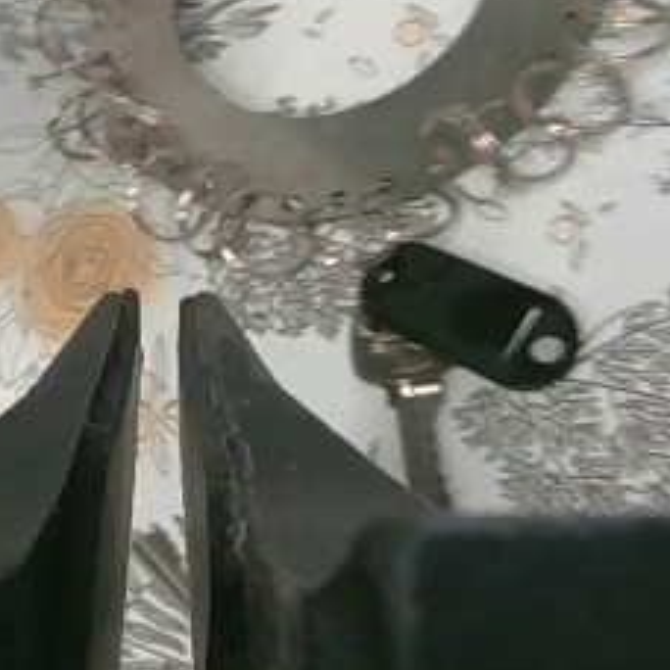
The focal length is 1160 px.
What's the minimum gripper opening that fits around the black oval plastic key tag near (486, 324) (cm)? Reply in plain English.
2.1 cm wide.

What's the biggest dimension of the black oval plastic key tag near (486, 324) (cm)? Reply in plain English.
About 4.7 cm, I think.

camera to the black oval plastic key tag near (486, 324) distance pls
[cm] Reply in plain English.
Somewhere near 23.8 cm.

